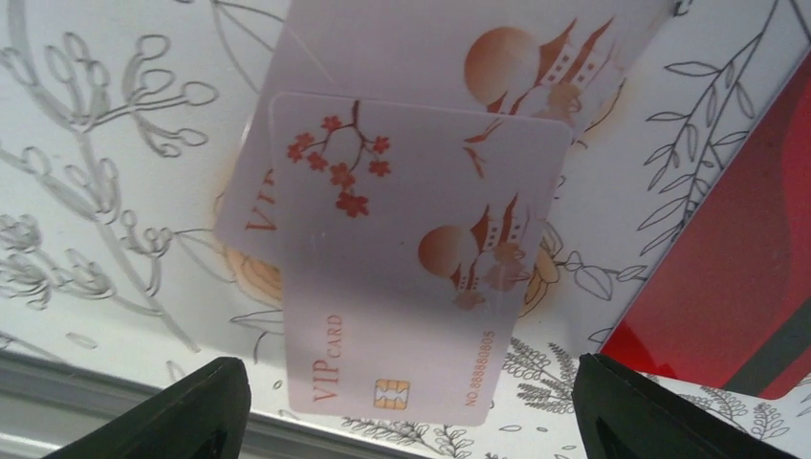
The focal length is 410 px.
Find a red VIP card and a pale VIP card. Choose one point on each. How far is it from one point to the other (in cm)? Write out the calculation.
Red VIP card: pixel (713, 330), depth: about 9.7 cm
Pale VIP card: pixel (415, 185), depth: about 8.0 cm
Difference across the image: about 7.8 cm
Depth difference = 9.7 - 8.0 = 1.7 cm
Total distance = sqrt(difference across the image^2 + depth difference^2) = sqrt(7.8^2 + 1.7^2) = 8.0 cm
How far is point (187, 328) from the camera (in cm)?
10.0
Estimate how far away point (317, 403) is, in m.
0.11
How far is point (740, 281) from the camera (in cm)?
9.0
